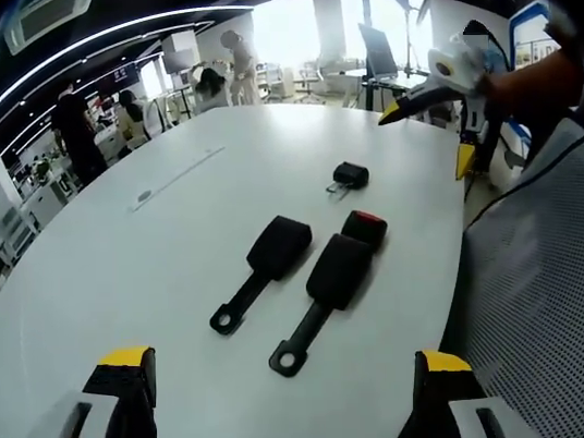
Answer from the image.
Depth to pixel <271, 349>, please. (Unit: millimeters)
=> Approximately 191 millimetres
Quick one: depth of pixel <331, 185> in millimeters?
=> Approximately 380 millimetres
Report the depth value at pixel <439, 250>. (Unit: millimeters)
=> Approximately 258 millimetres
